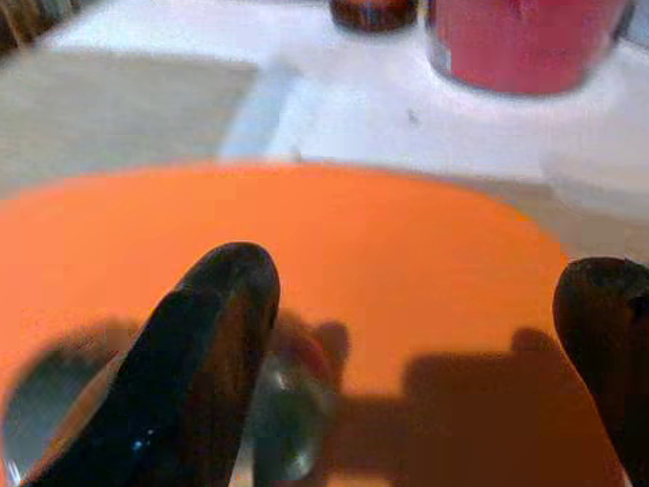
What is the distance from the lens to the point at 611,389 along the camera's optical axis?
3.18 inches

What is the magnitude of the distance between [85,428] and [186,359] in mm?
12

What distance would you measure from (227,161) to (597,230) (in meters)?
0.178

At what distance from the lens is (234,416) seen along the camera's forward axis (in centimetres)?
8.0

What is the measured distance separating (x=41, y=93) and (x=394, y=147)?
0.207m

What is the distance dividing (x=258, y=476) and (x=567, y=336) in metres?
0.086

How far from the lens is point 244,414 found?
0.281ft

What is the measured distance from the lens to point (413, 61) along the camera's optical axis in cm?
36.0

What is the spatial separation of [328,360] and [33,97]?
0.847ft

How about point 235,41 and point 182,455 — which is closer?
point 182,455

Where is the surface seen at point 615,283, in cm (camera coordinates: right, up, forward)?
(4.5, -0.6, 8.1)

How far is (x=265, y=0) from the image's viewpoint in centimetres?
42.4

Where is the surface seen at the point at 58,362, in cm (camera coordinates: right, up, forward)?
(-6.9, -3.1, 14.9)

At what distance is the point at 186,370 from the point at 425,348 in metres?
0.114

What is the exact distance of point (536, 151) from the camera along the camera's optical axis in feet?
0.931

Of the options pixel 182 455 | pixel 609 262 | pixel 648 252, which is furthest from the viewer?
pixel 648 252

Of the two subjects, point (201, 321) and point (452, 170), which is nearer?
point (201, 321)

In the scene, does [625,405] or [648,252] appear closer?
[625,405]

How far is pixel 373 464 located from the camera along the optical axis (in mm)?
145

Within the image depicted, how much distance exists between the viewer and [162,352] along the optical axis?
67 millimetres

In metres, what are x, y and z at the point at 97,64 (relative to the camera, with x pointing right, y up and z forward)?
(-0.145, 0.116, 0.361)

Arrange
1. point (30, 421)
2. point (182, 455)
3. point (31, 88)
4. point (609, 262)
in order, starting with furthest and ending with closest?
point (31, 88), point (30, 421), point (609, 262), point (182, 455)

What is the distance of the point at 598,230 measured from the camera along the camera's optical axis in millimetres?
237
